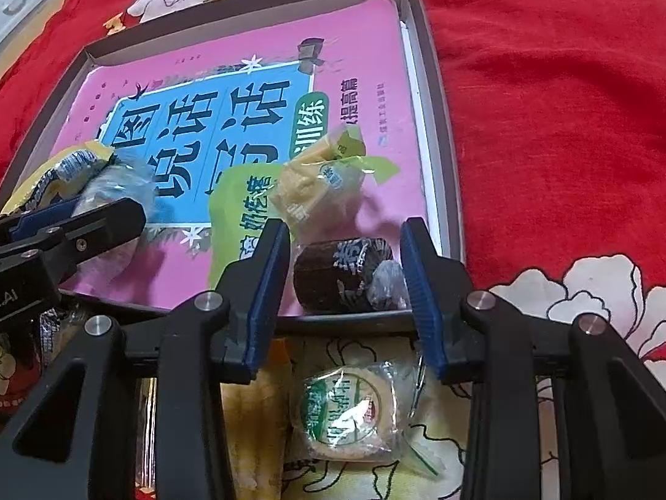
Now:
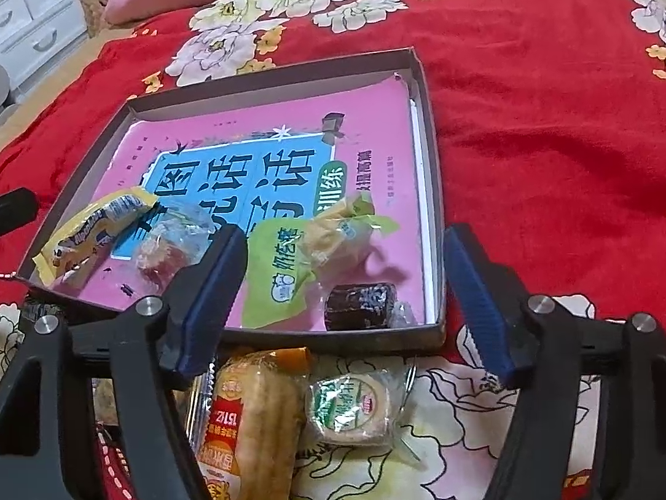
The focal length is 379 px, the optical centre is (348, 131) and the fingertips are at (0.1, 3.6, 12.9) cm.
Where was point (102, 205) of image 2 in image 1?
[53, 165]
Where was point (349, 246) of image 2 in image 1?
[335, 197]
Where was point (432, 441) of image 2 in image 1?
[451, 444]
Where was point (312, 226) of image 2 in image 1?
[287, 172]
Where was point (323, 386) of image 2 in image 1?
[311, 385]
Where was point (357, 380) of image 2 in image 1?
[353, 376]
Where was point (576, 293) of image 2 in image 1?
[616, 252]
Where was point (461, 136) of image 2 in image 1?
[466, 59]
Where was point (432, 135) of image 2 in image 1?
[432, 58]
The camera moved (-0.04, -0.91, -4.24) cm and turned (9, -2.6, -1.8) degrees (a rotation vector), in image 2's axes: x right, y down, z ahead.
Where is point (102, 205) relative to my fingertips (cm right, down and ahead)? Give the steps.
In image 1: (53, 165)
Lens distortion: too large to triangulate
Depth ≈ 23.3 cm
Right of the camera ≈ -18.2 cm
Down from the camera ≈ 5.4 cm
Offset = (right, down, depth) − fingertips = (-18.2, 5.4, 23.3) − (0.1, 3.6, 12.9) = (-18.3, 1.8, 10.4) cm
Would the fingertips close on that exact spot? no
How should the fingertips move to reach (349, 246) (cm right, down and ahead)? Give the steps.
In image 1: (335, 197)
Lens distortion: too large to triangulate
Depth ≈ 17.8 cm
Right of the camera = (x − centre x) × depth / focal length = (349 − 348) × 17.8 / 379 = 0.0 cm
Down from the camera = (y − centre y) × depth / focal length = (246 − 131) × 17.8 / 379 = 5.4 cm
Offset = (right, down, depth) − fingertips = (0.0, 5.4, 17.8) − (0.1, 3.6, 12.9) = (-0.1, 1.8, 4.9) cm
Would the fingertips close on that exact spot? no
